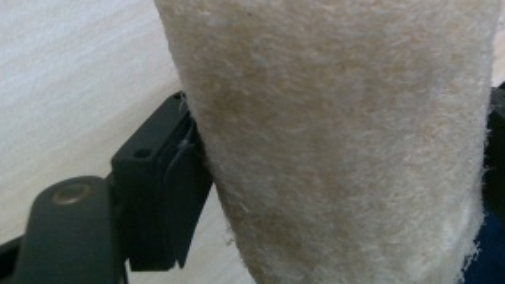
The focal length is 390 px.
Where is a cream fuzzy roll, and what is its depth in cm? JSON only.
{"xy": [330, 15], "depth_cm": 5.2}
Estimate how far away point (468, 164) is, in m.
0.07
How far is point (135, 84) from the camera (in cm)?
17.0
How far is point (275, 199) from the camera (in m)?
0.07
